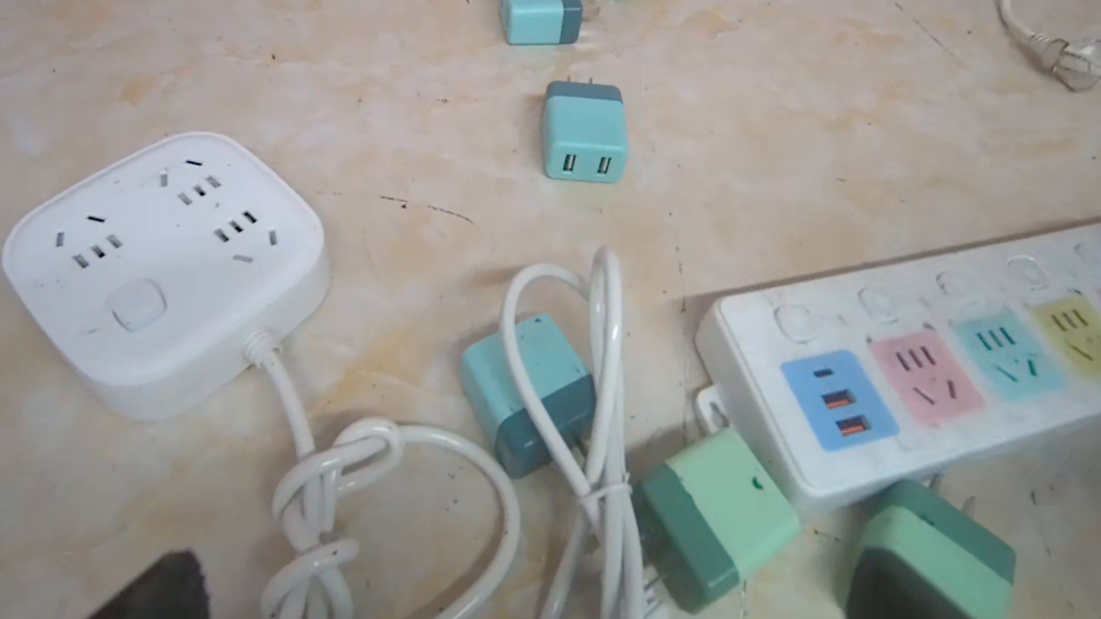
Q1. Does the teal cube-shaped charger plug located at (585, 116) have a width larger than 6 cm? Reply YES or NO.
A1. NO

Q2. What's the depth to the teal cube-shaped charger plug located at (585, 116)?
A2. I'd say 33.6 cm.

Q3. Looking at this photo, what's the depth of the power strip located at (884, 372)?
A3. Close to 25.8 cm.

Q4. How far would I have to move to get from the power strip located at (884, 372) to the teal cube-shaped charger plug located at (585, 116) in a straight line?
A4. approx 17.1 cm

